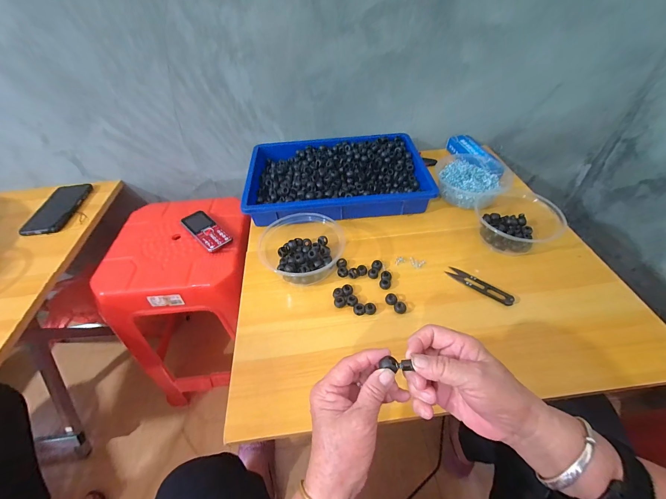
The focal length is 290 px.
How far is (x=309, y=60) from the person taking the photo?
1.920ft

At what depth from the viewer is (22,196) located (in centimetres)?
68.8

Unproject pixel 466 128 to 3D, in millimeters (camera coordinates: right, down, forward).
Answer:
(332, -301, 723)

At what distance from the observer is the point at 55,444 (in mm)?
767

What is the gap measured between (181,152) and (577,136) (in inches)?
39.36

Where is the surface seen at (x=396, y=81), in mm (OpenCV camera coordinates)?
(139, -367, 634)

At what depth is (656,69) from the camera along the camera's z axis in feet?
2.09

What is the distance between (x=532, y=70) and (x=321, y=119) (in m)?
0.47

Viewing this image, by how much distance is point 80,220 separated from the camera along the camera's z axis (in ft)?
2.04

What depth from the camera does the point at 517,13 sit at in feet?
1.82

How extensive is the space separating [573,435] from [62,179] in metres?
1.04

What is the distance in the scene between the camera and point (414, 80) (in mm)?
636

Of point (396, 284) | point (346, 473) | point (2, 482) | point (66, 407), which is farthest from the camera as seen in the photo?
point (66, 407)

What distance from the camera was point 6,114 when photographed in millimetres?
598

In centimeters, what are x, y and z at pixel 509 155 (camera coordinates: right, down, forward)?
(48.5, -25.8, 79.7)

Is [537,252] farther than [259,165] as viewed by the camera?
No

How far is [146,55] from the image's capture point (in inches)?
21.66

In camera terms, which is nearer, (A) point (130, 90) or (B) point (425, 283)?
(B) point (425, 283)

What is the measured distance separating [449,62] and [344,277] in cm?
51.3

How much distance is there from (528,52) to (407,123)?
27.1 cm

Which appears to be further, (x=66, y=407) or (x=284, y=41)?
(x=66, y=407)

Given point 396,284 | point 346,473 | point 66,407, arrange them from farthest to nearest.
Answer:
point 66,407 → point 396,284 → point 346,473

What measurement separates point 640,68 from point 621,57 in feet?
0.23
